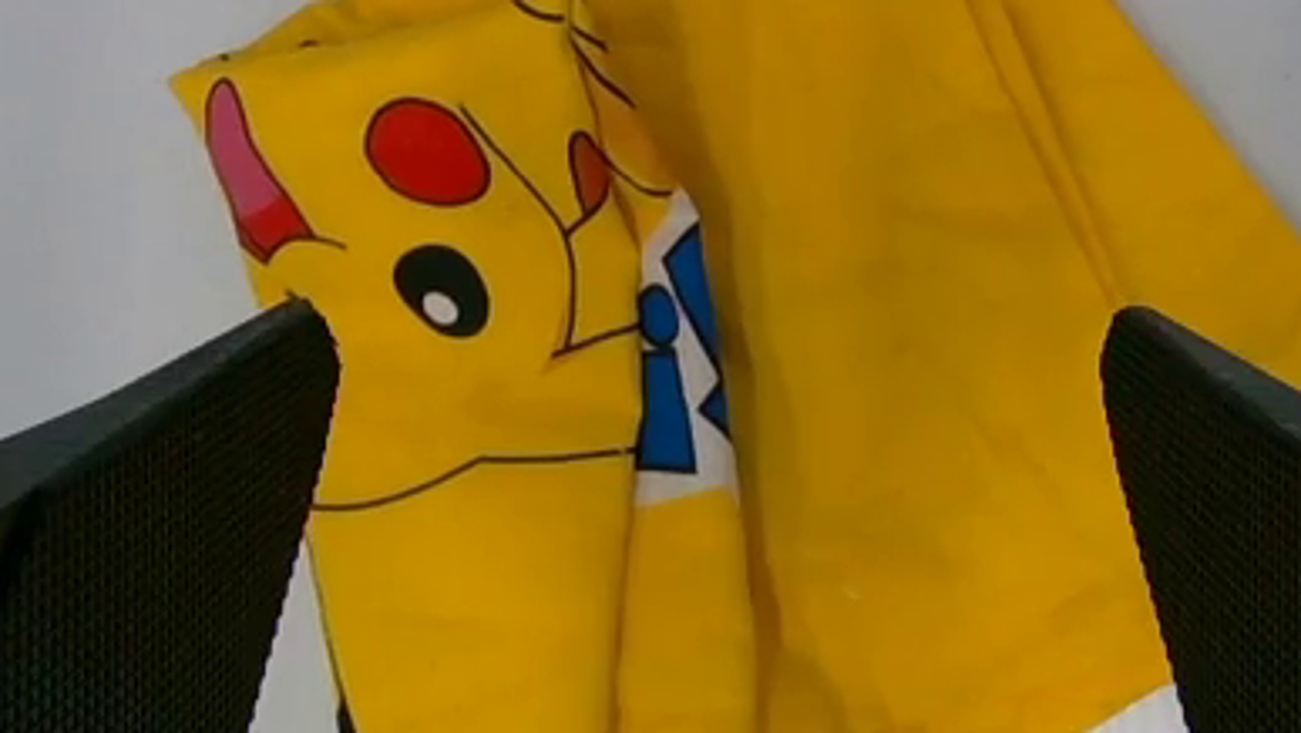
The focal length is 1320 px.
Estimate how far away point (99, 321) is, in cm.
43.6
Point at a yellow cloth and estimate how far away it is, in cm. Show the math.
Position in the image: (657, 660)
Endpoints: (319, 592), (1168, 79)
Size in pixels = sqrt((1168 - 319)**2 + (592 - 79)**2) = 992 px
Actual size ~ 26.2 cm
Distance from the camera = focal length * actual size / size in pixels = 1320 * 26.2 / 992 = 34.9 cm
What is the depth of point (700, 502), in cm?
33.5
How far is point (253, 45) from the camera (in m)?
0.377
